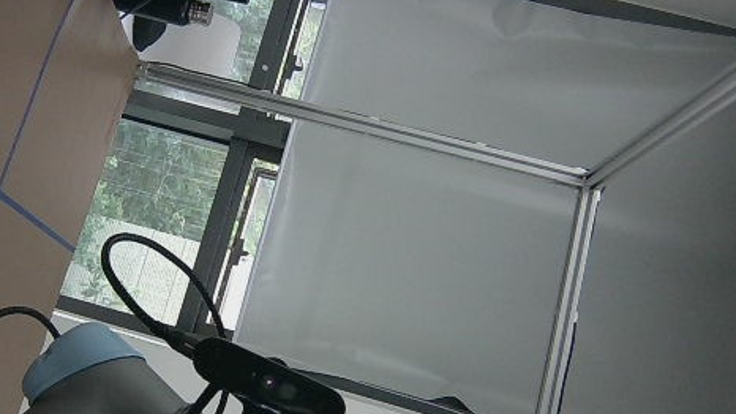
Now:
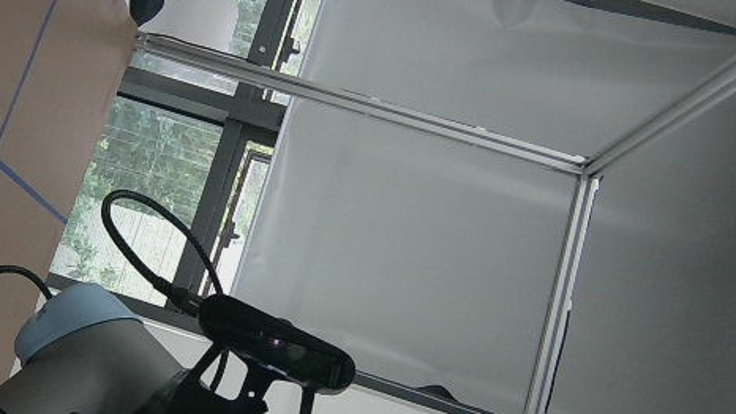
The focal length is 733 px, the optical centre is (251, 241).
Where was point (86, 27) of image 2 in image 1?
[86, 60]
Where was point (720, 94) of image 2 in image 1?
[715, 107]
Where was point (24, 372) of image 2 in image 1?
[31, 411]
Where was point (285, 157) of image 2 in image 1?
[290, 175]
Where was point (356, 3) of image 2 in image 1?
[356, 19]
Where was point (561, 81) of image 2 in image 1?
[564, 89]
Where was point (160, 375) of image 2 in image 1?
[162, 411]
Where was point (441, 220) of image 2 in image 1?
[448, 231]
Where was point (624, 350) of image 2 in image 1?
[637, 356]
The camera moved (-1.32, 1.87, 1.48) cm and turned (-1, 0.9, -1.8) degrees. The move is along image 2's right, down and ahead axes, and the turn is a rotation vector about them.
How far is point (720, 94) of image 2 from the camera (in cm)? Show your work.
Same point in image 1: (715, 107)
Lens distortion: small
Without the rotation = (715, 107) rotated by (1, -0.9, 1.8) degrees = (705, 110)
Shift in y = 110 - 94 = 16 px
Pixels from centre = 110 - 241 = -131 px
Depth = (focal length × move down - pixels from centre × move ahead) / shift = (733 × 1.87 - (-131) × 1.48) / 16 = (1370.71 - (-193.88)) / 16 = 1564.59 / 16 = 97.8 cm
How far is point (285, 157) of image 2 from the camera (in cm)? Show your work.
Same point in image 1: (290, 175)
Lens distortion: small
Without the rotation = (290, 175) rotated by (1, -0.9, 1.8) degrees = (281, 163)
Shift in y = 163 - 157 = 6 px, too small to triangulate
Depth ≈ 278.9 cm
